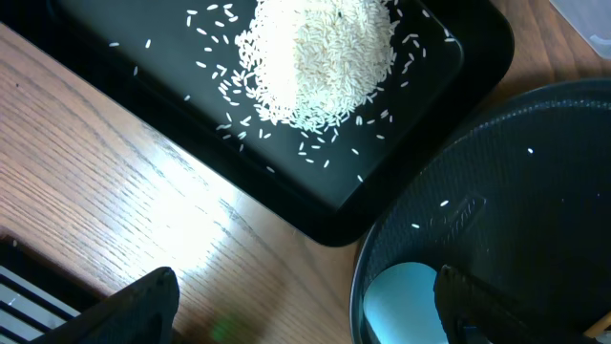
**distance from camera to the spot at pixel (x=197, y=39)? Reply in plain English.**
The camera is separated from the spot at pixel (x=197, y=39) by 210 millimetres.

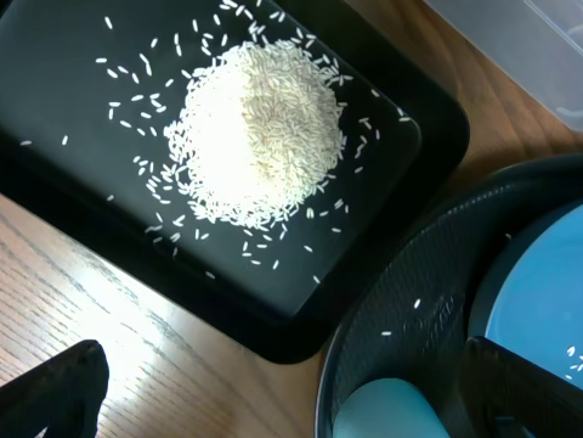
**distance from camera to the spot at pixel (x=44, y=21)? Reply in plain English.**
The camera is separated from the spot at pixel (x=44, y=21) by 221 millimetres.

